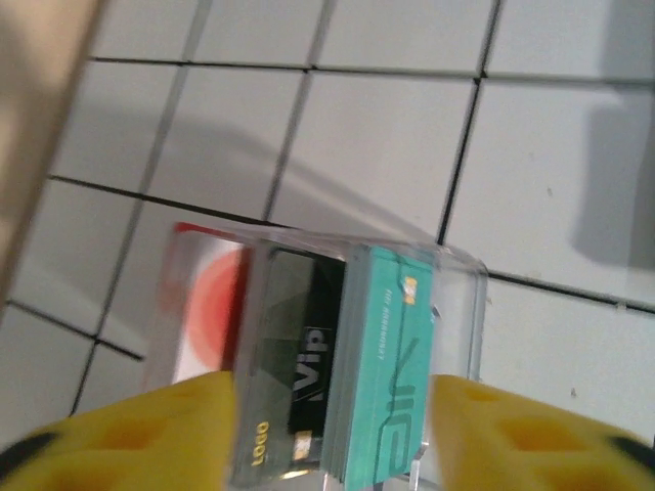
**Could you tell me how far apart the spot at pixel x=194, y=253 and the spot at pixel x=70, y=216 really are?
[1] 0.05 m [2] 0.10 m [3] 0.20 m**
3

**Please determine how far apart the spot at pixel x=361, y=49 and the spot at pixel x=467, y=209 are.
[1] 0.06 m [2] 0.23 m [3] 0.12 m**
3

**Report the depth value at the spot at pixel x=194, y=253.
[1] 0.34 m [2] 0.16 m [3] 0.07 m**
2

